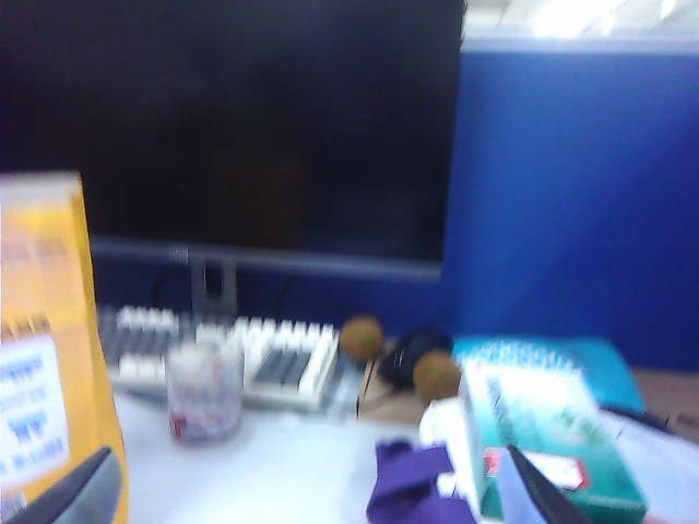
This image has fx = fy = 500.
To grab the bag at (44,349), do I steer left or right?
left
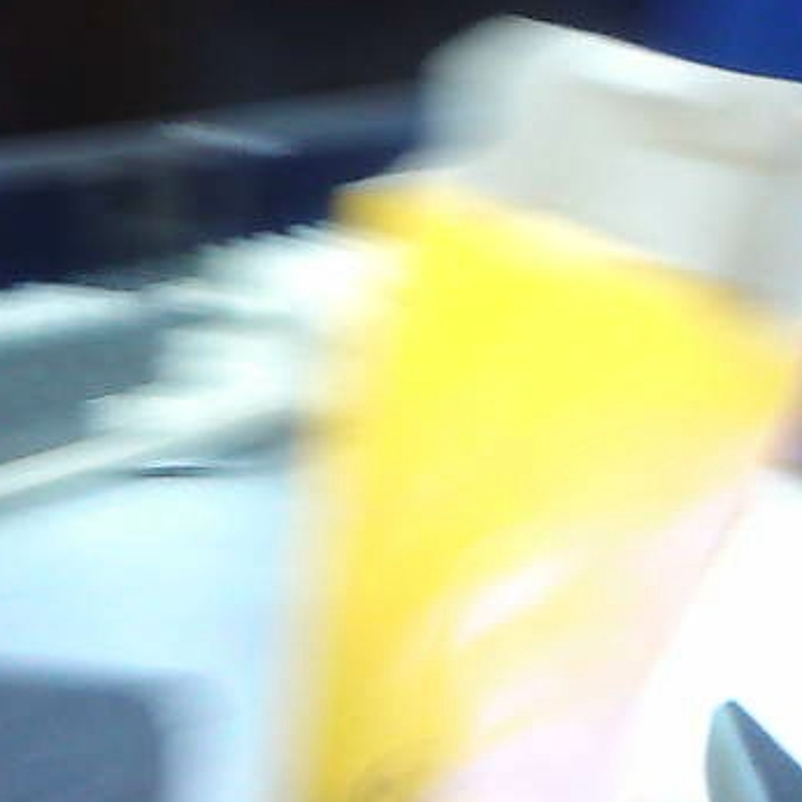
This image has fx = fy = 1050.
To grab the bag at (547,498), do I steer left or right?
right
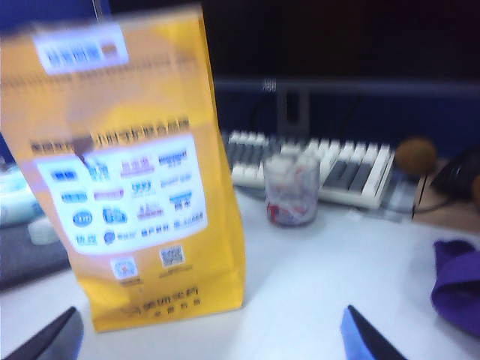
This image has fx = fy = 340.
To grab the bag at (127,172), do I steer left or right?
left
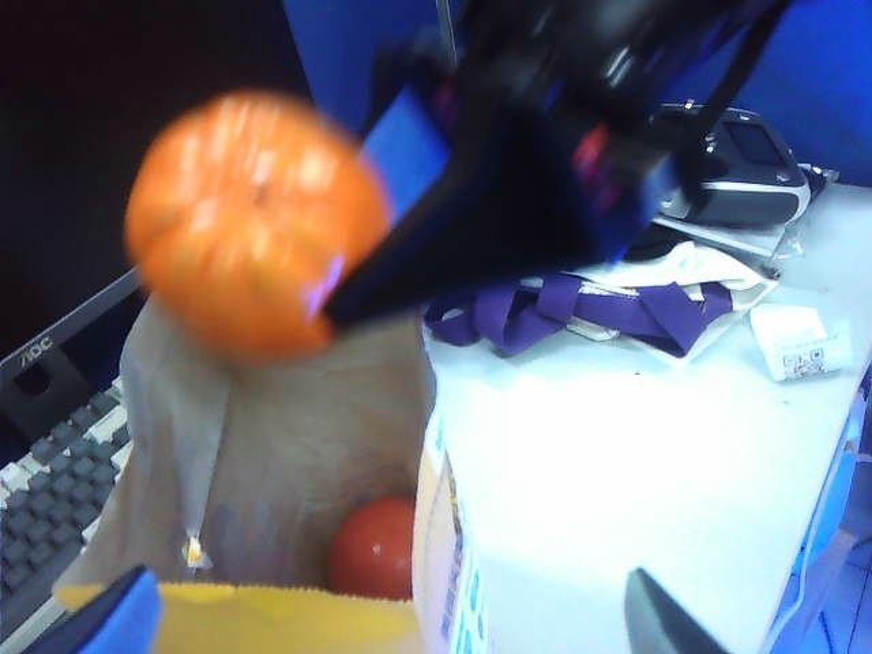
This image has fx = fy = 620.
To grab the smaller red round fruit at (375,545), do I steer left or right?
left
